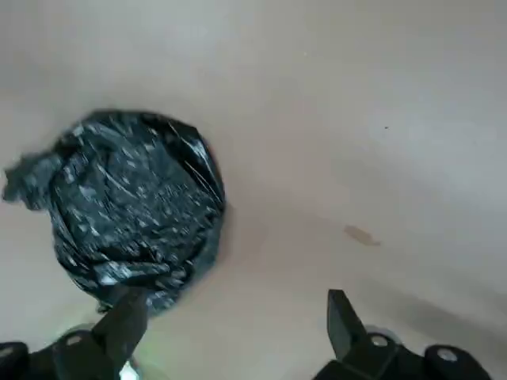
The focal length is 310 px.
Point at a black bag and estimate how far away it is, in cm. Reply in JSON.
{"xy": [129, 186], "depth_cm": 54.2}
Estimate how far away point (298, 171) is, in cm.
52.0
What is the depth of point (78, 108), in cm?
50.8
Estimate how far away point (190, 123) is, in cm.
50.4
